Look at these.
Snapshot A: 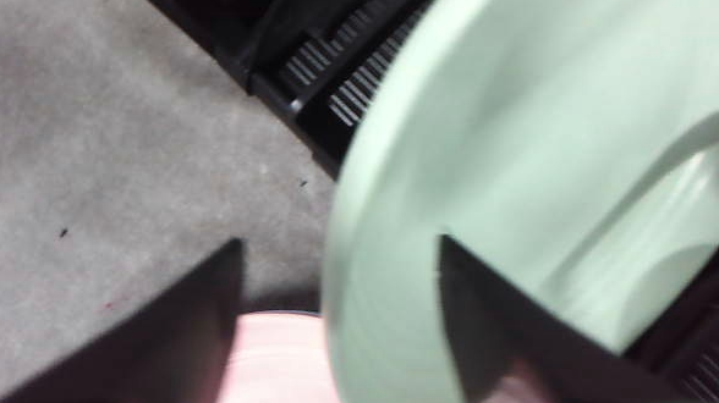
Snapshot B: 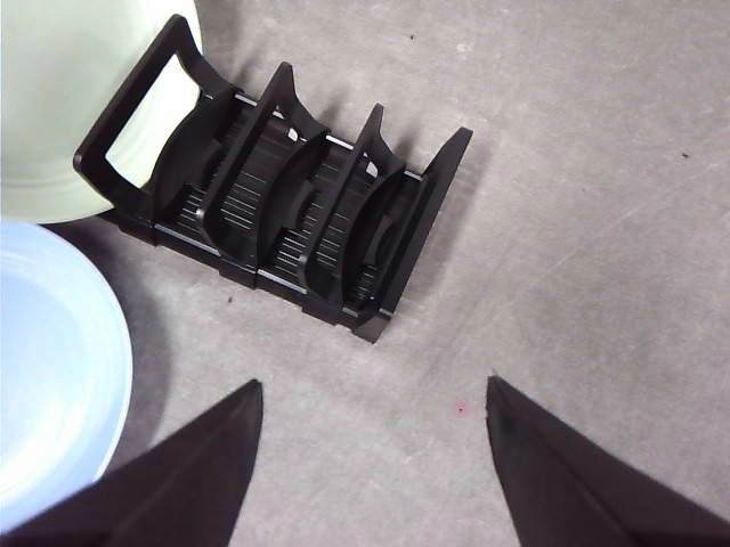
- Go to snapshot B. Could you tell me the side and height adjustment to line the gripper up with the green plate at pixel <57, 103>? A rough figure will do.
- Left: 186 mm; up: 55 mm.
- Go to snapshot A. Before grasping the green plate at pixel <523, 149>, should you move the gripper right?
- Yes.
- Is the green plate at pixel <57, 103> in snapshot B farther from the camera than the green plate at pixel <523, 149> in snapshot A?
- Yes.
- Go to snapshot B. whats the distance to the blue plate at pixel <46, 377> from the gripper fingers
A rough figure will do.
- 257 mm.
